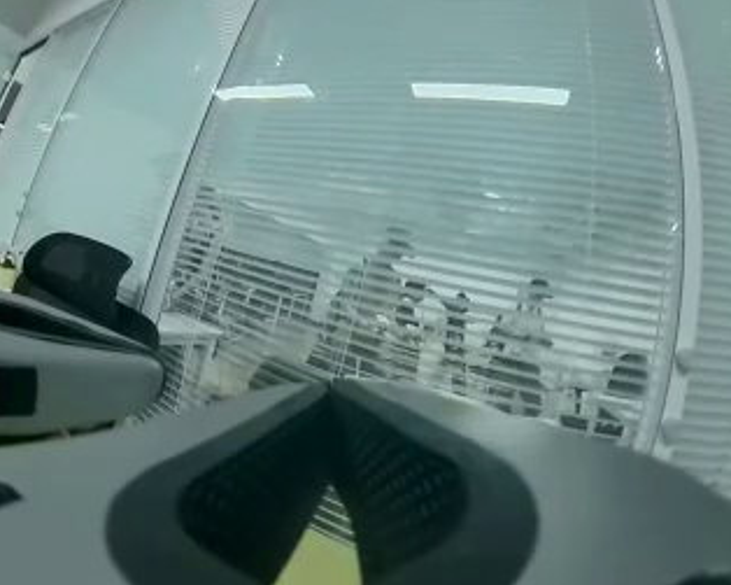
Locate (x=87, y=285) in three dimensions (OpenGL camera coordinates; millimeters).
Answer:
(-653, -13, -696)

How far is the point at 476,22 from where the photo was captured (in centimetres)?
59.1

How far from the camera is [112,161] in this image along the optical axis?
2.989 ft

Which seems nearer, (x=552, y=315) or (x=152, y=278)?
(x=552, y=315)

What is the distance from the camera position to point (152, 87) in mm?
894

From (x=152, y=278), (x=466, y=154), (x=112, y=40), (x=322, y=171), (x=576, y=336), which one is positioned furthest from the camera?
(x=112, y=40)

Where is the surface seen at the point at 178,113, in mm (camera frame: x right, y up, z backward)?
(-542, 499, -832)

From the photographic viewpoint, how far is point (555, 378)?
527 mm

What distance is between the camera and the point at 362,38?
0.674 metres

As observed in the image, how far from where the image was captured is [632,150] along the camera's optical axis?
494mm

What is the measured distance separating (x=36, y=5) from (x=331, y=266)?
3717 mm

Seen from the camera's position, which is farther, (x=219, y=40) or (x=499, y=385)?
(x=219, y=40)

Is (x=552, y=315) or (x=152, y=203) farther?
(x=152, y=203)

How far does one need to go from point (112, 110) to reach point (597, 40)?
4.796 ft

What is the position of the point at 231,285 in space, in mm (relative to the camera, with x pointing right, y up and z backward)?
(-288, 8, -733)

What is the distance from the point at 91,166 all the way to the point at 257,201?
776mm

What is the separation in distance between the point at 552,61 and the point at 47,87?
2331 millimetres

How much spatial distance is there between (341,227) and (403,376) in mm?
293

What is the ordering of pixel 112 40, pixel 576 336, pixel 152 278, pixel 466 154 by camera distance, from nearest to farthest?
pixel 576 336 < pixel 466 154 < pixel 152 278 < pixel 112 40

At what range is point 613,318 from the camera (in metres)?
0.501

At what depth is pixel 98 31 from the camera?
1.131 metres

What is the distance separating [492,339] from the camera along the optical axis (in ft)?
1.849

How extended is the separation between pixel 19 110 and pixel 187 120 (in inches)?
71.23
